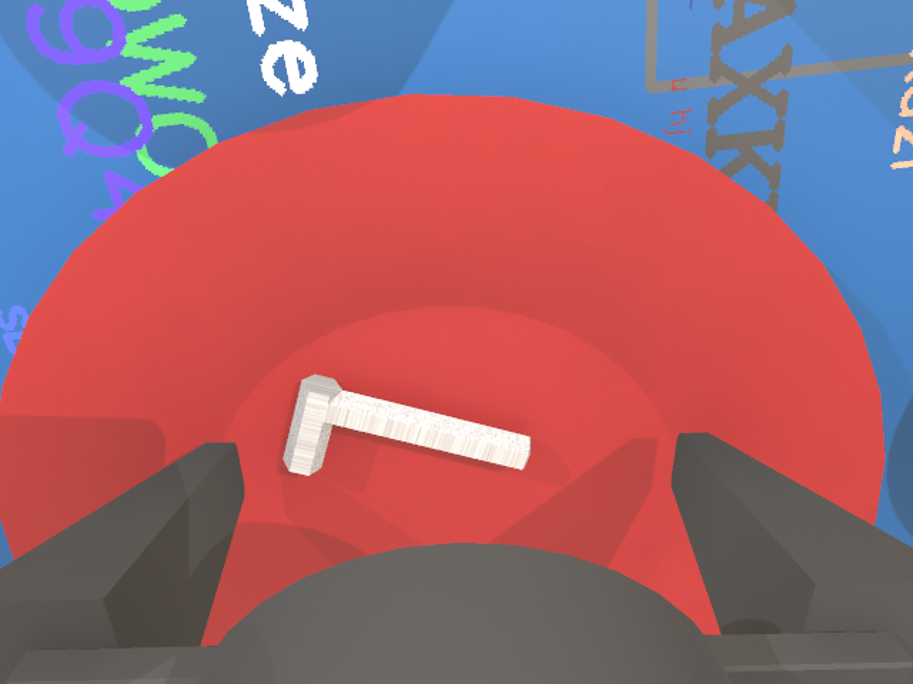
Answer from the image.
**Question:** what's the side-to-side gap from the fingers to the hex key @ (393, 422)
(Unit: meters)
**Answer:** Left: 0.014 m.

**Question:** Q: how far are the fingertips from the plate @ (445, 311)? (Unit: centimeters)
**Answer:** Approx. 3.4 cm.

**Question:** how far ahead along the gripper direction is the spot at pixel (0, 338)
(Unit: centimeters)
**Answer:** Approx. 1.2 cm.

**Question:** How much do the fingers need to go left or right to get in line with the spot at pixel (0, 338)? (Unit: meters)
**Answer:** Left: 0.101 m.

